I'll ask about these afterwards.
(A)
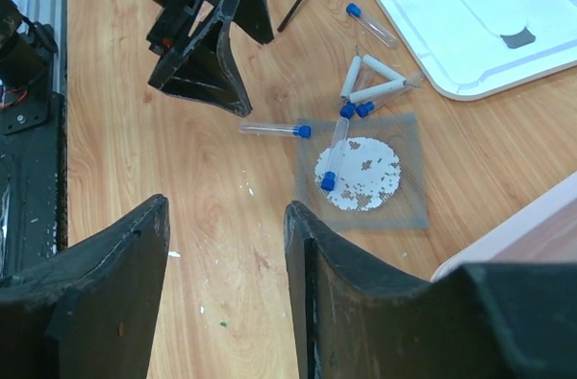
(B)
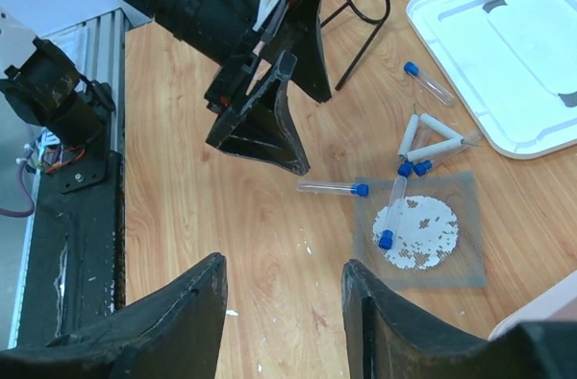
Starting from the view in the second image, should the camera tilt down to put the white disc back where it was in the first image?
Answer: Yes
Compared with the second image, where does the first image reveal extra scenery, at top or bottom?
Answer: Bottom
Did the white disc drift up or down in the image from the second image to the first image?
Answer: Up
